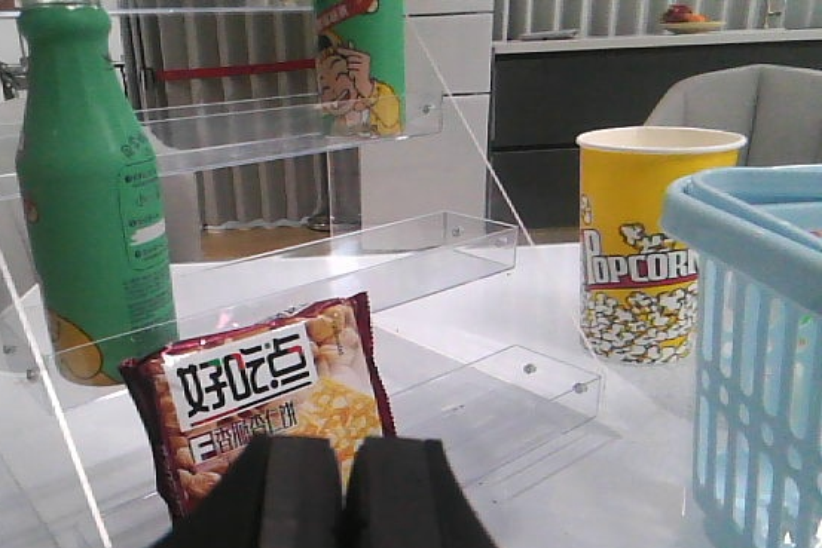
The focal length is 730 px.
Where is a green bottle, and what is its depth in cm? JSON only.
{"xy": [94, 208], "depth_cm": 34.2}
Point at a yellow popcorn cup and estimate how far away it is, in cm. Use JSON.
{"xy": [644, 239], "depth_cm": 54.7}
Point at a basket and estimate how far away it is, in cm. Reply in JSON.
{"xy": [757, 342], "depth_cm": 31.7}
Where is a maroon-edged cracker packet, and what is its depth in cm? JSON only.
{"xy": [272, 400], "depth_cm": 36.8}
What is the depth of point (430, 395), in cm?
56.3
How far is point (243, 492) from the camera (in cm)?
9.7
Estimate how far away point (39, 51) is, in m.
0.327
